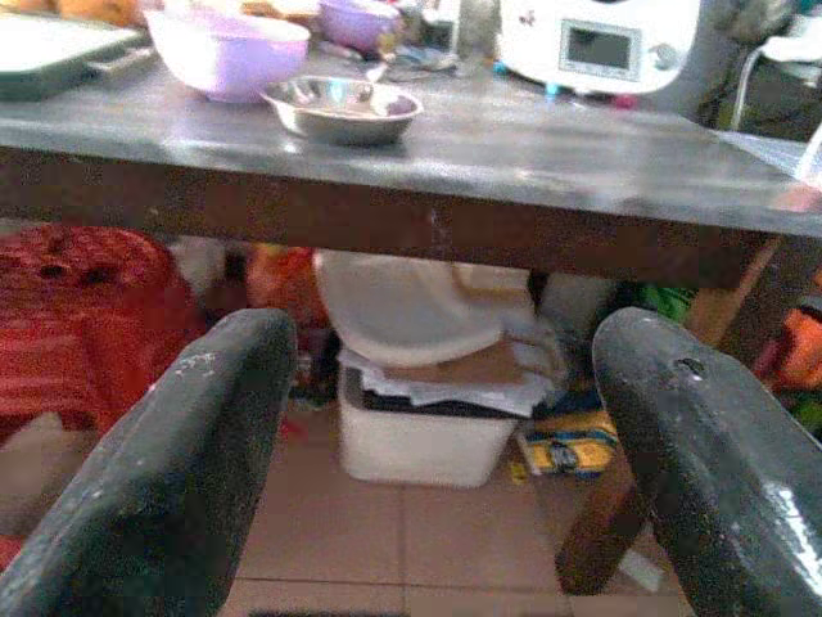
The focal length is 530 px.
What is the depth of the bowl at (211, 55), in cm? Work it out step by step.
True size ≈ 12.0 cm
Endpoints: (157, 48), (300, 67)
Size in the image = √((300 - 157)² + (67 - 48)²) = 144 px
Distance = focal length · true size / size in the image = 530 · 12.0 / 144 = 44.2 cm
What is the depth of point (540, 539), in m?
0.94
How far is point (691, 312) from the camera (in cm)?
58.7
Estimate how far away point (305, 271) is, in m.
1.02
